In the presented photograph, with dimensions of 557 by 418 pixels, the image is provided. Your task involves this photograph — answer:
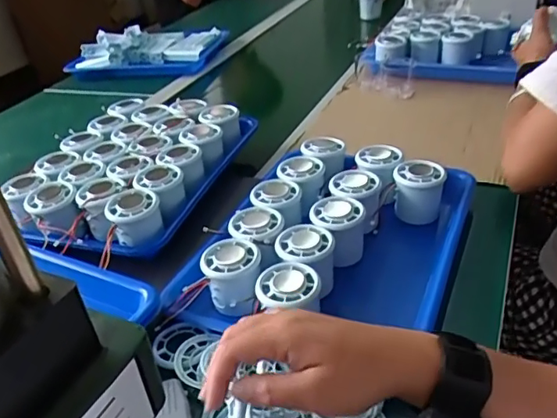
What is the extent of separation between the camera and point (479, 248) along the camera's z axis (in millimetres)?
675

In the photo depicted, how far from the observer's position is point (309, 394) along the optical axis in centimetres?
32.6

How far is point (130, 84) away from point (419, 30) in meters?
0.64

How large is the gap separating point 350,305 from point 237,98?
1755 mm

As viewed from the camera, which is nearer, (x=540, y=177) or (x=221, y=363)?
(x=221, y=363)

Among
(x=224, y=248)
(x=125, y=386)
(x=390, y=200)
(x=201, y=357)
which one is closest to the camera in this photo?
(x=125, y=386)

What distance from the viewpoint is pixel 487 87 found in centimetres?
97.8

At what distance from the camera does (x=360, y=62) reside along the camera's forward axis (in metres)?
0.99

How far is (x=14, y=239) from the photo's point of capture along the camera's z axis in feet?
0.46

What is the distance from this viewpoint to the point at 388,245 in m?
0.62

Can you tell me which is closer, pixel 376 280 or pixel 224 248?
pixel 224 248

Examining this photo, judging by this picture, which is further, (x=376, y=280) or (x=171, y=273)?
(x=171, y=273)

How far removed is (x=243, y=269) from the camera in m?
0.49

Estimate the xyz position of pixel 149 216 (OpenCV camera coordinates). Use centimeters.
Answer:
(-13.5, 0.7, 55.6)

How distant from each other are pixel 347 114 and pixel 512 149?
0.42 metres

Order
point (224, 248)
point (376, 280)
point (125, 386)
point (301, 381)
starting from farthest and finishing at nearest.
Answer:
point (376, 280), point (224, 248), point (301, 381), point (125, 386)

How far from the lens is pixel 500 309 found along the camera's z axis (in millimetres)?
673

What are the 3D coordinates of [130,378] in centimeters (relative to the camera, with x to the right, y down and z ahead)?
(-4.6, 5.3, 16.6)

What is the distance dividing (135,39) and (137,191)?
753mm

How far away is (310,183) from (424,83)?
1.582ft

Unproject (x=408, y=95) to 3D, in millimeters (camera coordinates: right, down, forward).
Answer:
(233, -203, 954)

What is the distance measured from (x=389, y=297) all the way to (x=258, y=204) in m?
0.17

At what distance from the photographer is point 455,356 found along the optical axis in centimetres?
34.3
